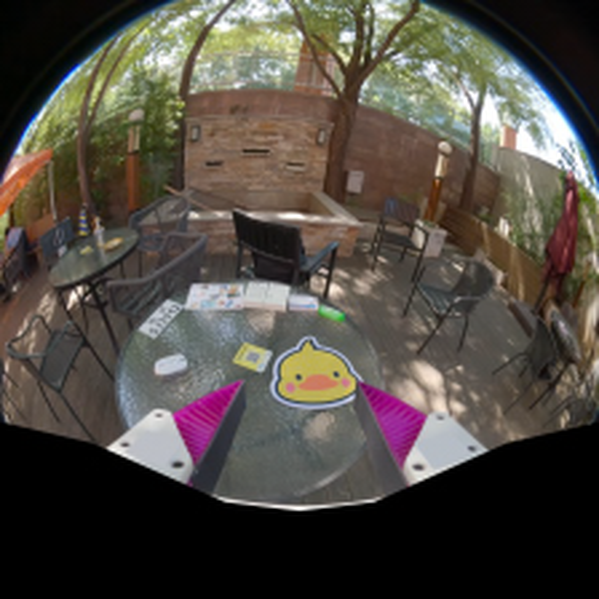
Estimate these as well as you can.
> Which is further off, the spot at pixel (108, 225) or the spot at pixel (129, 239)?
The spot at pixel (108, 225)
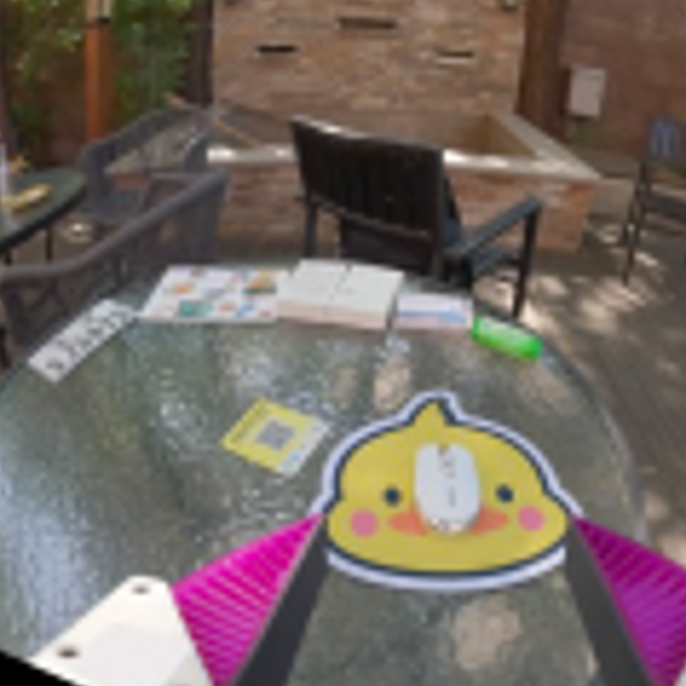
> Which is further off, the spot at pixel (123, 377) or the spot at pixel (562, 77)?
The spot at pixel (562, 77)
